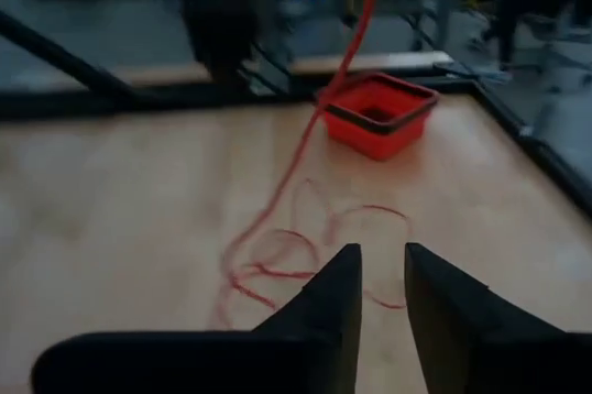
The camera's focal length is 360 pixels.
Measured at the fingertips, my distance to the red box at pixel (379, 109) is 40.4 centimeters.
